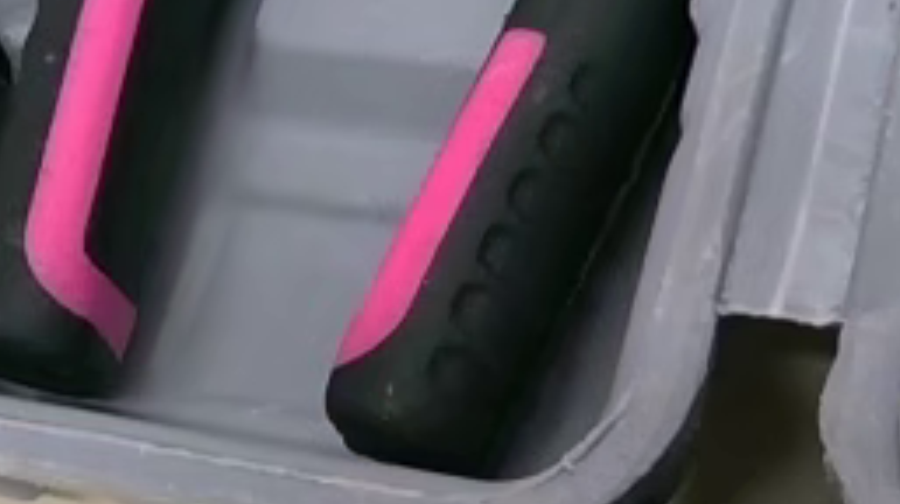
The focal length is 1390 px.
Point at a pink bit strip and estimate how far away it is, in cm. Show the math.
Location: (513, 61)
Endpoints: (359, 359), (528, 33)
Span in pixels = sqrt((528 - 359)**2 + (359 - 33)**2) = 367 px
Actual span ~ 2.6 cm
Depth = focal length * actual span / span in pixels = 1390 * 2.6 / 367 = 9.8 cm
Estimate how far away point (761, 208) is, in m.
0.089
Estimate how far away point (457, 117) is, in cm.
9.7
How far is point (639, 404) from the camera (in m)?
0.085
